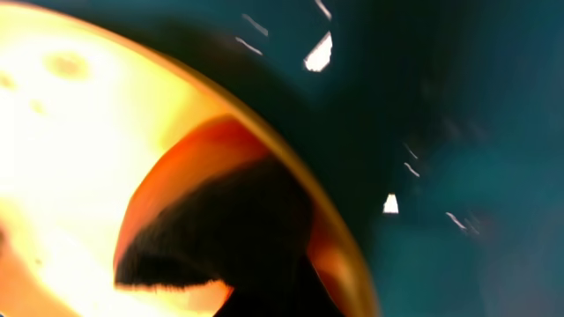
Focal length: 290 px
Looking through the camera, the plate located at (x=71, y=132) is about 11 centimetres away.
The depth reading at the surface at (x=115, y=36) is 9 centimetres.
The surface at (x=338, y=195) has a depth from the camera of 9 centimetres.
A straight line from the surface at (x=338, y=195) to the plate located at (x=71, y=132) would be 10 centimetres long.
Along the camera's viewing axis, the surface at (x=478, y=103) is 7 centimetres out.
